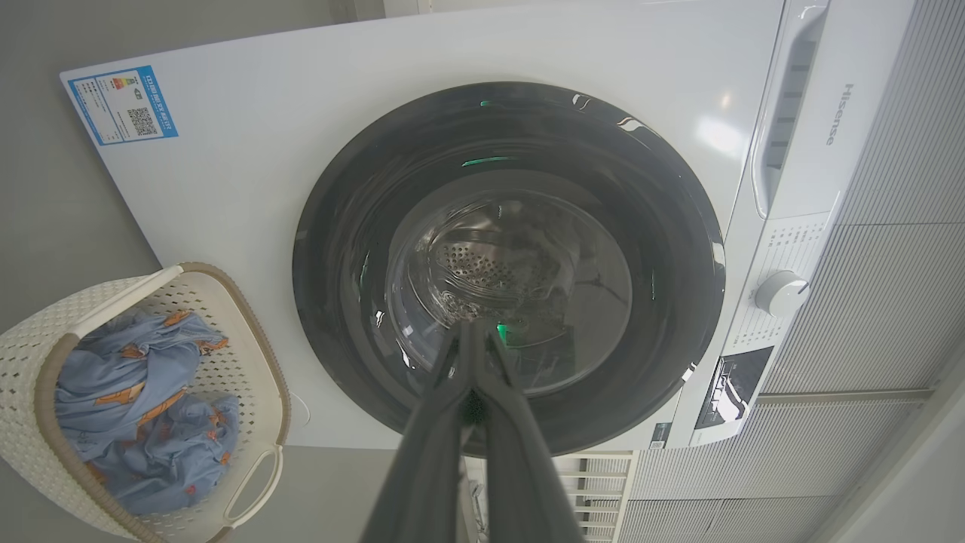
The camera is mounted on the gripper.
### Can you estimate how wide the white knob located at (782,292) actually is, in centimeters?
about 4.9 cm

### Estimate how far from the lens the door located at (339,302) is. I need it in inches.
about 16.5 in

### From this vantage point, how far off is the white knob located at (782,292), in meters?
about 0.400 m

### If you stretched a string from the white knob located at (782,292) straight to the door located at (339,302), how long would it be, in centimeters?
about 49.2 cm

